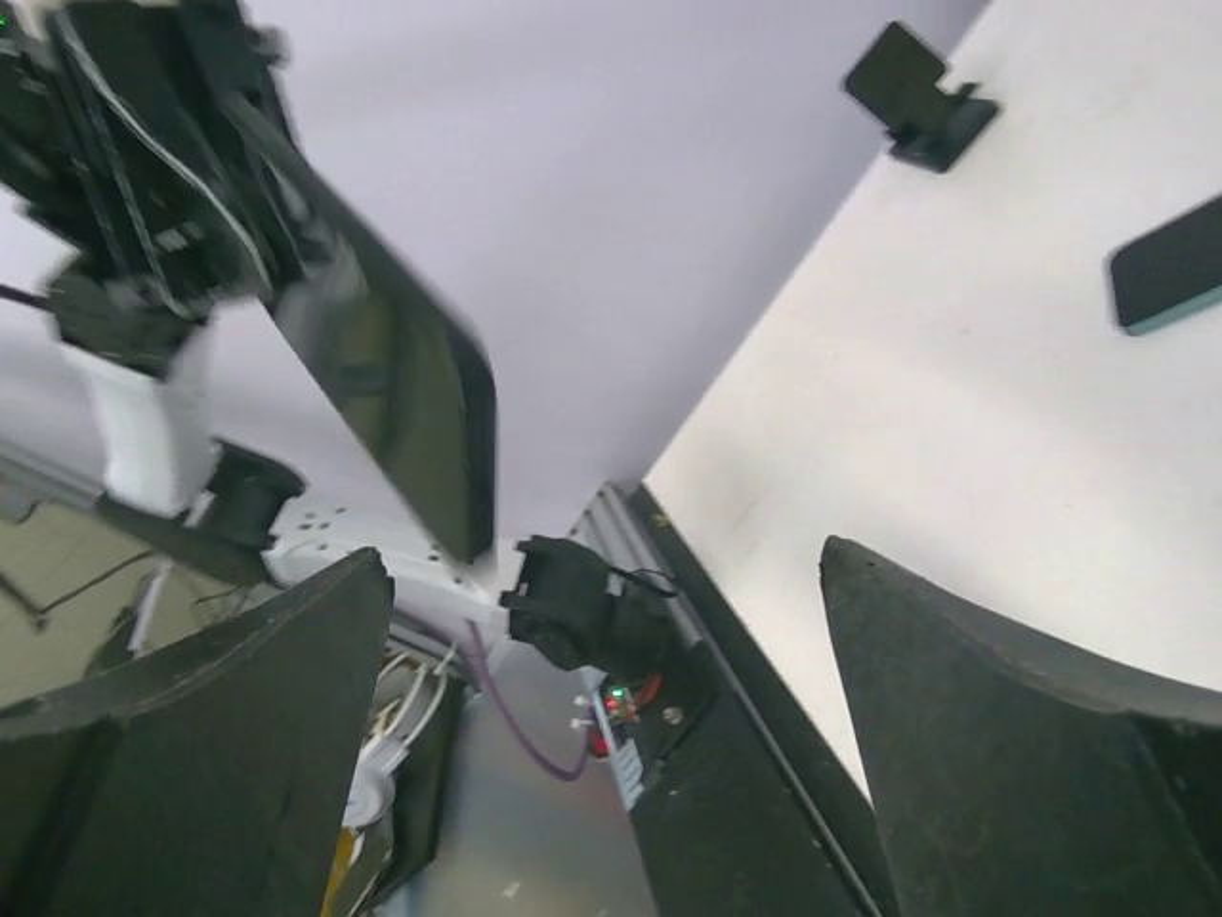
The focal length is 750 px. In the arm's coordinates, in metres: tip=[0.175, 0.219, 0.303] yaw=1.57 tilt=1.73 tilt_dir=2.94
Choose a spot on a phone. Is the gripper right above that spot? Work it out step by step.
Phone: at (392, 352)
Going straight down, the gripper lands: right of the picture
Error right in the picture ≈ -0.014 m
Error up in the picture ≈ 0.044 m
Picture right, in the arm's axes = (cos(yaw), sin(yaw)) = (cos(1.57), sin(1.57)) = (0.001, 1.000)
Picture up, in the arm's axes = (-sin(yaw), cos(yaw)) = (-1.000, 0.001)
Move = error right · picture right + error up · picture up = -0.014 · (0.001, 1.000) + 0.044 · (-1.000, 0.001) = (-0.044, -0.014) m
Goal = tip + move = (0.175, 0.219) + (-0.044, -0.014) = (0.131, 0.205) m
Distance to move = √((-0.044)² + (-0.014)²) = 0.046 m
Lined up (within 0.02 m)? 0.046 ≥ 0.02, so no
